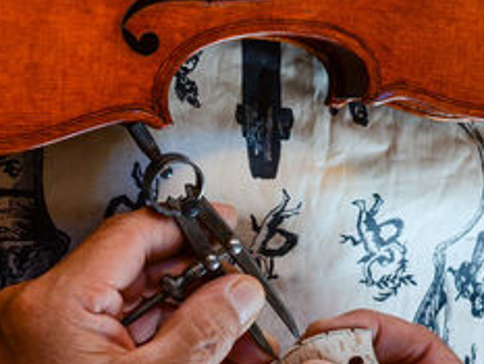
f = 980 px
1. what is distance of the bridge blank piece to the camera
around 372 millimeters
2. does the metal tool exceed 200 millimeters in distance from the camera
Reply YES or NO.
YES
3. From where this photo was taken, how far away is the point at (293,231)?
around 432 millimeters
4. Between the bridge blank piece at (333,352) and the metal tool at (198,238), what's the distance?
around 67 millimeters
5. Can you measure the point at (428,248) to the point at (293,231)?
around 68 millimeters
